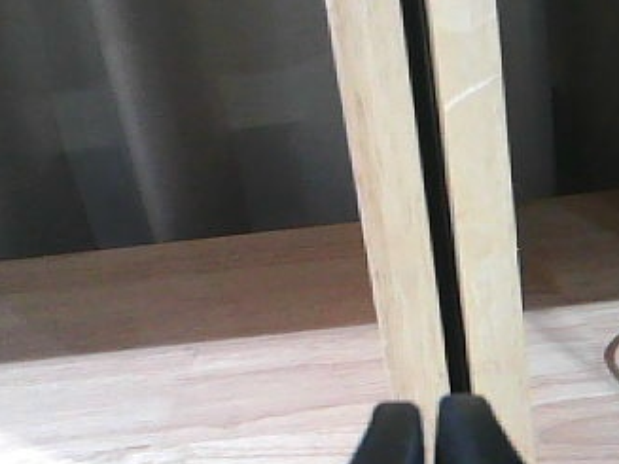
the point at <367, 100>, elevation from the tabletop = 6.7 inches
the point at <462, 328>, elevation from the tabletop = 3.7 inches
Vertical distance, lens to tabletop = 9.6 inches
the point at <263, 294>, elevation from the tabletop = 0.0 inches
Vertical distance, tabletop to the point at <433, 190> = 5.4 inches
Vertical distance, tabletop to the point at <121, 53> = 4.1 inches
